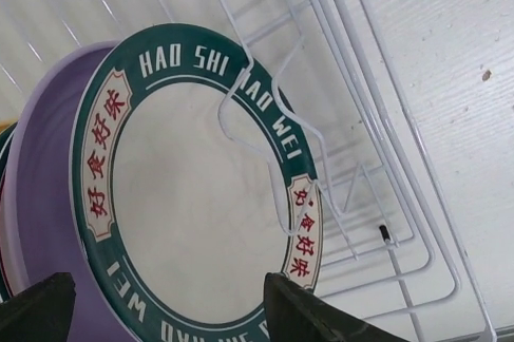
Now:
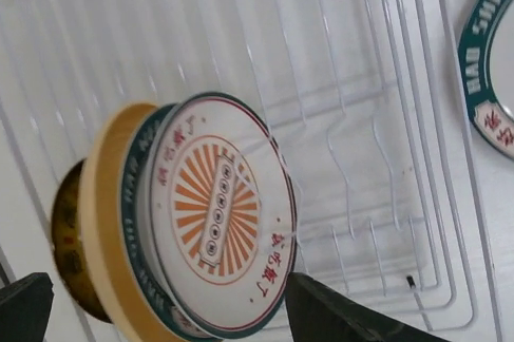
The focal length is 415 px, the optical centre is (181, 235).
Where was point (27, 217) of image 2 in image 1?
out of view
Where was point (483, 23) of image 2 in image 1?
out of view
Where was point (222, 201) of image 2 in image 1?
hidden
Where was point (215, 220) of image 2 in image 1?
hidden
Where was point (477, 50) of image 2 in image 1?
out of view
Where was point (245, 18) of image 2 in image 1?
out of view
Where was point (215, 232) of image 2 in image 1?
moved
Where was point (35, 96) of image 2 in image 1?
out of view
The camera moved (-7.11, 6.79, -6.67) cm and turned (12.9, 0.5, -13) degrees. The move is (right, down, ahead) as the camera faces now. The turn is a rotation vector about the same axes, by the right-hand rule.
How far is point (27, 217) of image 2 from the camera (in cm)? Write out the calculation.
Match in image 1: out of view, so can't triangulate
Depth ≈ 49.3 cm
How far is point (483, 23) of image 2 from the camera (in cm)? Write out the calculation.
Match in image 1: out of view, so can't triangulate
Depth ≈ 29.1 cm
